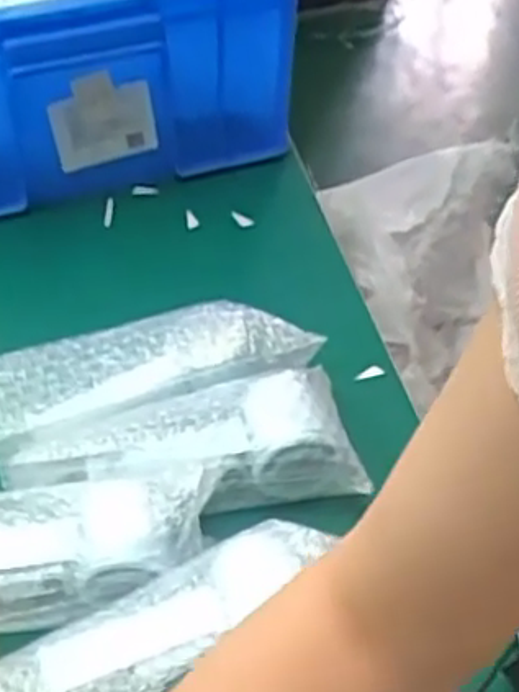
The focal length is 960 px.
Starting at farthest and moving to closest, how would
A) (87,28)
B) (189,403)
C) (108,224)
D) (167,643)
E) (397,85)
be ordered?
(397,85)
(108,224)
(87,28)
(189,403)
(167,643)

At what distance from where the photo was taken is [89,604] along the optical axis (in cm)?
50.7

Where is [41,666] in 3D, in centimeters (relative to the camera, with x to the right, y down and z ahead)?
(-11.4, 16.6, 47.5)

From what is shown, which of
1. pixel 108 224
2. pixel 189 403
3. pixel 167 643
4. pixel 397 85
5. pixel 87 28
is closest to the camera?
pixel 167 643

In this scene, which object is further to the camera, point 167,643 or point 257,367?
point 257,367

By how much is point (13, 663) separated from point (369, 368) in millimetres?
324

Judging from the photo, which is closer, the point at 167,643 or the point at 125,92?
the point at 167,643

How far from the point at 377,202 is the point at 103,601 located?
0.882 m

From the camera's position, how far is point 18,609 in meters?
0.495

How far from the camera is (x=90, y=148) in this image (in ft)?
2.588

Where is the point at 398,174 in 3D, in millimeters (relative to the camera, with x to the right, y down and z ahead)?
(184, -222, 1341)

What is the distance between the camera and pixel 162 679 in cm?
45.2

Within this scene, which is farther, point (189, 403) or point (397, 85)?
point (397, 85)

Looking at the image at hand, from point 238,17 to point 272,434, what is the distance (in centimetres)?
35.5

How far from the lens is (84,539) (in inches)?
19.61

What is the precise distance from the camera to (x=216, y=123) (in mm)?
818

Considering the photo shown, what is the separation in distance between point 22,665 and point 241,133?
1.650 ft

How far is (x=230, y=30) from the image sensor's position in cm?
76.8

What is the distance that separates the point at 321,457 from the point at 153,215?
319 millimetres

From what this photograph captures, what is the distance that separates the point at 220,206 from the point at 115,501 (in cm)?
36.4

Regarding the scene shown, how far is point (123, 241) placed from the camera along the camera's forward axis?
2.612 ft

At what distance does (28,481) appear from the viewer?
53.4cm

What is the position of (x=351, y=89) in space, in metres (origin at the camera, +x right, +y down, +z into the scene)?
(0.230, -0.638, 2.594)
